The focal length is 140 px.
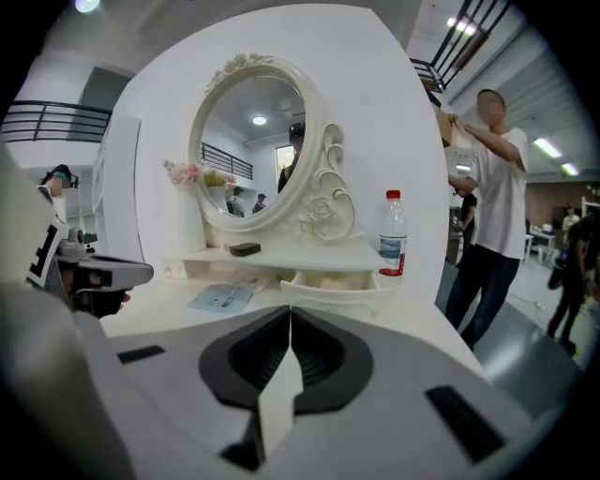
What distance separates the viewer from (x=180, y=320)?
22.1 centimetres

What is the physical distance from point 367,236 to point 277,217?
0.245 m

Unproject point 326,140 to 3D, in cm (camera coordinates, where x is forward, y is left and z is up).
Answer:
(31.1, -8.2, 25.2)

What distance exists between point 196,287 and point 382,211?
565 mm

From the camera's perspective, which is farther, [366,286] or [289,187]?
[289,187]

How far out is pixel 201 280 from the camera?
40.0 centimetres

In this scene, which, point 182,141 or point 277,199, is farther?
point 182,141

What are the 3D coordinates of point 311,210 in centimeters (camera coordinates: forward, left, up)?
(35.7, -4.4, 7.5)

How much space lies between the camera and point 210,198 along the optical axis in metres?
0.486

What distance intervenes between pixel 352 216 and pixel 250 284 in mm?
323

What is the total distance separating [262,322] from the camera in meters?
0.076

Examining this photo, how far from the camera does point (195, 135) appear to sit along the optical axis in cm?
42.0

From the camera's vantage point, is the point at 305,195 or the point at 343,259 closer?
the point at 343,259

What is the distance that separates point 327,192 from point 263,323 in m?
0.336

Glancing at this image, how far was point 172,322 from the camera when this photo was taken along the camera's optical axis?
21.2 centimetres

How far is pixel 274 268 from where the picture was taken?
0.418 m

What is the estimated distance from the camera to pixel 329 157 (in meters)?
0.323
